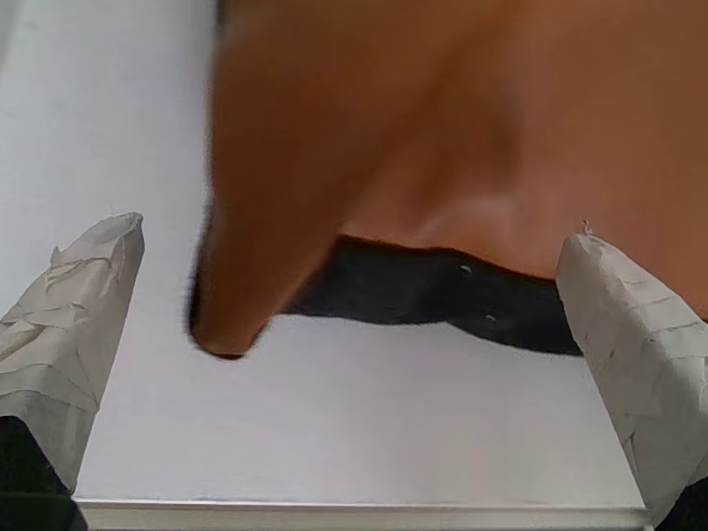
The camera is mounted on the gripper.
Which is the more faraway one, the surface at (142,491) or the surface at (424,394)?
the surface at (424,394)
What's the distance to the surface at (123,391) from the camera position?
60.2 centimeters
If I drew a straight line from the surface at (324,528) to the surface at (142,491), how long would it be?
20.4 centimeters
